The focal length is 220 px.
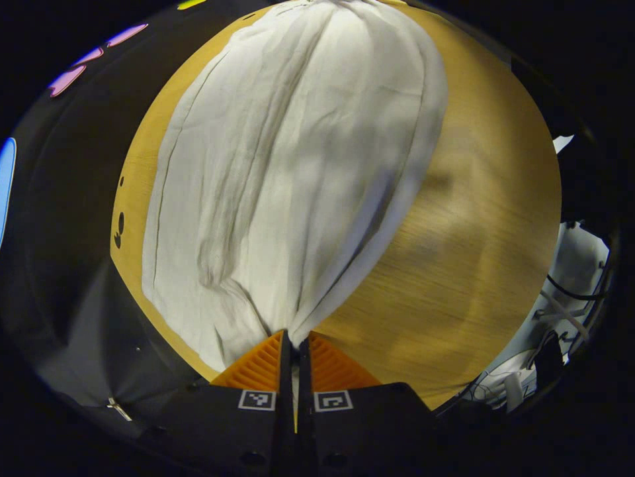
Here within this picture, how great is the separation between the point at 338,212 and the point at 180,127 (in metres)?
0.27

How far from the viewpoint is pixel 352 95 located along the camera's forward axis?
0.12m

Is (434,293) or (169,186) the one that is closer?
(434,293)

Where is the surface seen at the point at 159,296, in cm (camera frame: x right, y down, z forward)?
(-23.2, 9.8, 23.9)

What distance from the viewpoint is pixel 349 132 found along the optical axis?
12.0 cm

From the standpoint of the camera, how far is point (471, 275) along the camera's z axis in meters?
0.10

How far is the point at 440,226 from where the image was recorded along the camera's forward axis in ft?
0.36

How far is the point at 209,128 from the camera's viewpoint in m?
0.18

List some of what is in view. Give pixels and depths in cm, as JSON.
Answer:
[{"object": "counter", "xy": [471, 265], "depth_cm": 10.3}, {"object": "trousers", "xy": [299, 165], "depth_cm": 13.6}]

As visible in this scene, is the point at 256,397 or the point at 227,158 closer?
the point at 256,397

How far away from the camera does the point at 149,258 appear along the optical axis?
0.821 ft

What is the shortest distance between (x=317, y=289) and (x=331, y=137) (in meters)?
0.11

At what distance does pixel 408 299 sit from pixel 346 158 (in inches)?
4.22

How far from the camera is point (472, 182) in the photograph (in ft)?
0.33

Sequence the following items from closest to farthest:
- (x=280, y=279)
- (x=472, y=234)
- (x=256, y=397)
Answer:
(x=256, y=397)
(x=472, y=234)
(x=280, y=279)

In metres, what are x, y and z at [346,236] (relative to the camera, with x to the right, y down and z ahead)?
(0.018, -0.001, 0.127)

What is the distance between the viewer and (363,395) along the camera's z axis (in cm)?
6.2

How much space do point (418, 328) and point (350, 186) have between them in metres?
0.11
